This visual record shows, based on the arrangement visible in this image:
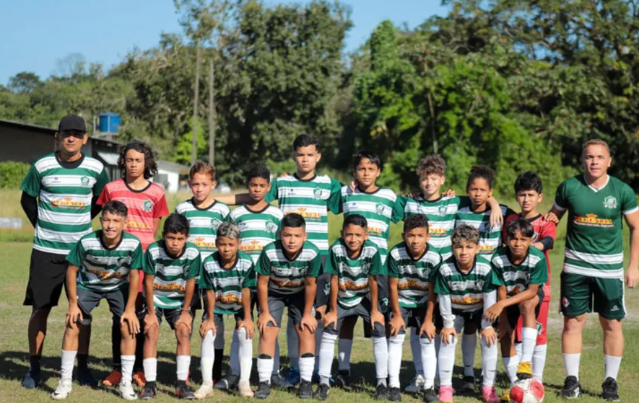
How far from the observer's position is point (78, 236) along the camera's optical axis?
258 inches

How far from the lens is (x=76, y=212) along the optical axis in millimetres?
6576

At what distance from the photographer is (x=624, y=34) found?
35.3m

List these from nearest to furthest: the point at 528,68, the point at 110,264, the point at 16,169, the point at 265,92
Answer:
the point at 110,264 → the point at 16,169 → the point at 528,68 → the point at 265,92

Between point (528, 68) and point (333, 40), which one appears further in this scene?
point (333, 40)

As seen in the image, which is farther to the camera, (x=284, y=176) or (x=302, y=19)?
(x=302, y=19)

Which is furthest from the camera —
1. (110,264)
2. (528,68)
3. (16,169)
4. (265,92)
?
(265,92)

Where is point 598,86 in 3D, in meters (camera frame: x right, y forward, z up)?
(11.47, 34.49, 4.72)

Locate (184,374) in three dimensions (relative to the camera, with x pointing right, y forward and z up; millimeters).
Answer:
(-1031, 6368, -1323)

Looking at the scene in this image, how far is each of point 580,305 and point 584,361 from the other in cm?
185

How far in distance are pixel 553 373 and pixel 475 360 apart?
833mm

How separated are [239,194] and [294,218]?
2.91 feet

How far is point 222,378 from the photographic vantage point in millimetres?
6807

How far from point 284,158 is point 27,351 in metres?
39.1

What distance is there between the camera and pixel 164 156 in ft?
174

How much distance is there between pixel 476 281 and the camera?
642 centimetres

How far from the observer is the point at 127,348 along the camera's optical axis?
20.5ft

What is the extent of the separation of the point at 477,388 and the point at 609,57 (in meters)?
31.8

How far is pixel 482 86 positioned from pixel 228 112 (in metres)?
17.5

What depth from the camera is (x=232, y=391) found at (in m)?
6.54

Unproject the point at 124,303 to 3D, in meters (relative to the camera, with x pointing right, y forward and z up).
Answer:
(-1.51, 6.44, -0.79)

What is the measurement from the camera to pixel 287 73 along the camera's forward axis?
43432 mm

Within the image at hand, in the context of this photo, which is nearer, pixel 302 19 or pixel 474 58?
pixel 474 58
